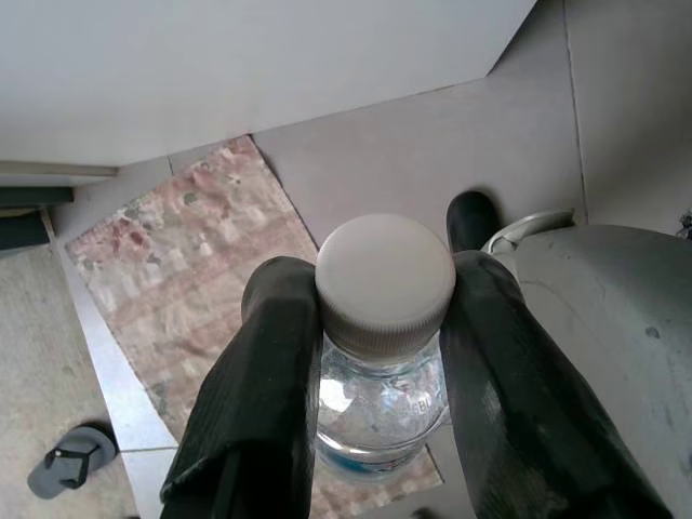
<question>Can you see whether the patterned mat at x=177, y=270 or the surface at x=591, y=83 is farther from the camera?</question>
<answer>The patterned mat at x=177, y=270</answer>
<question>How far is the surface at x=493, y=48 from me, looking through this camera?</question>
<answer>Roughly 44.7 cm</answer>
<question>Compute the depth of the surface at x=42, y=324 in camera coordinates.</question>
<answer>Roughly 86.7 cm</answer>
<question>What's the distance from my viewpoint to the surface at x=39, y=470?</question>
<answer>Roughly 89.8 cm</answer>
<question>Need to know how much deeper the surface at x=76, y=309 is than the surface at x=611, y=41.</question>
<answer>Roughly 21.9 cm</answer>
